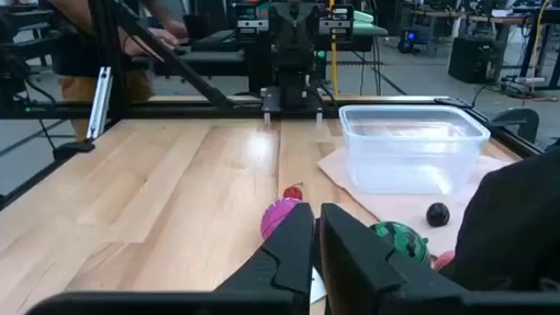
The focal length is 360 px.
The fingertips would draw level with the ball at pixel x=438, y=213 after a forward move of 250 millimetres.
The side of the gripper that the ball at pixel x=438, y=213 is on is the right.
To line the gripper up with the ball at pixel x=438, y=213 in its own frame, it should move 157 millimetres to the right and 140 millimetres down.
